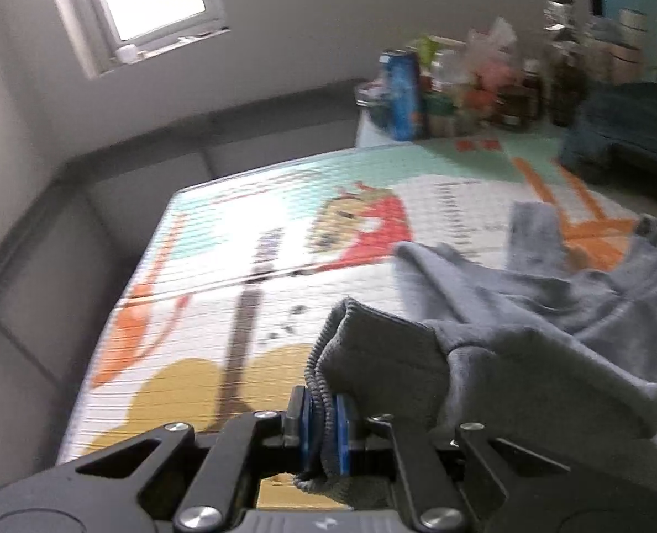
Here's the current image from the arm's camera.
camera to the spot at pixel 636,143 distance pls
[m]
0.420 m.
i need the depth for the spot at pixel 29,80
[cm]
119.8 cm.
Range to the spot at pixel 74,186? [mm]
1444 mm.
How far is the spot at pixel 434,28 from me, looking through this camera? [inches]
45.4 in.
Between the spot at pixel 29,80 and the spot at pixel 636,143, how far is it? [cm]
184.7 cm.
